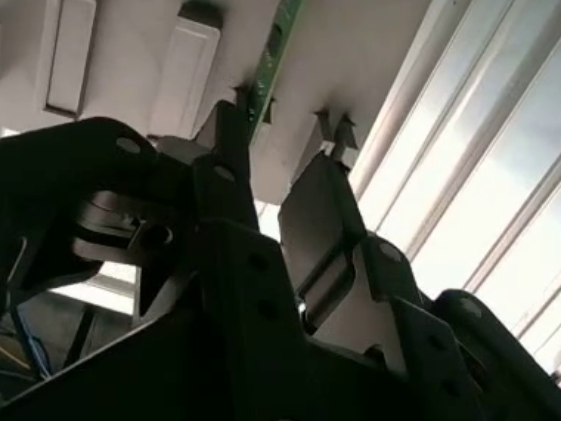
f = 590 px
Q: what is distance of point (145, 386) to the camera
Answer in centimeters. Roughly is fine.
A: 7 cm
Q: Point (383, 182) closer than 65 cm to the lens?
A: Yes
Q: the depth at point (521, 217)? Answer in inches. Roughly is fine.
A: 11 in
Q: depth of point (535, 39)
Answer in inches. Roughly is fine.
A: 9 in
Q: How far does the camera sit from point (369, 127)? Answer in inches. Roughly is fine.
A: 10 in
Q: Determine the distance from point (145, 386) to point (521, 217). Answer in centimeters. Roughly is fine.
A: 25 cm
